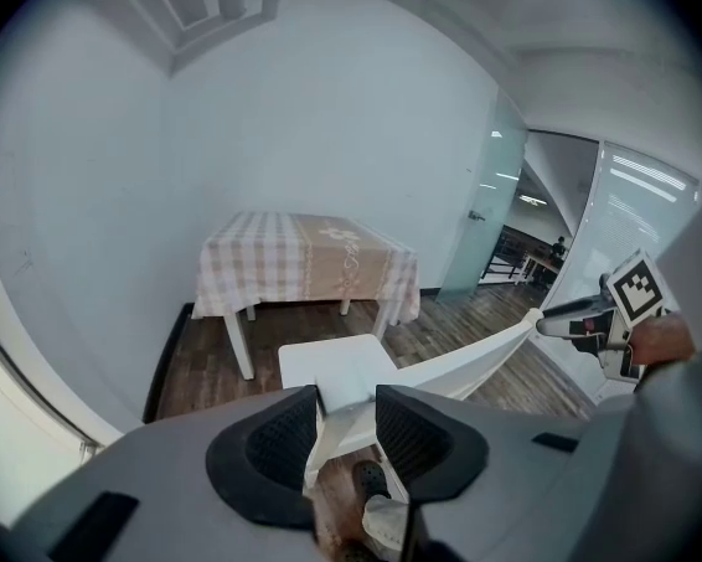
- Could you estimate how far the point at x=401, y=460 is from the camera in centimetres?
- 7 centimeters
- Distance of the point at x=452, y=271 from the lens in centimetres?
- 187 centimeters
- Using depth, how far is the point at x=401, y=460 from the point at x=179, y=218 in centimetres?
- 138 centimeters
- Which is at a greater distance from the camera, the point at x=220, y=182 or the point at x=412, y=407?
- the point at x=220, y=182
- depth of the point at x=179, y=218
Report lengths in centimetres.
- 85 centimeters
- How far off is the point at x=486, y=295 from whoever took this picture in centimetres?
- 245 centimeters
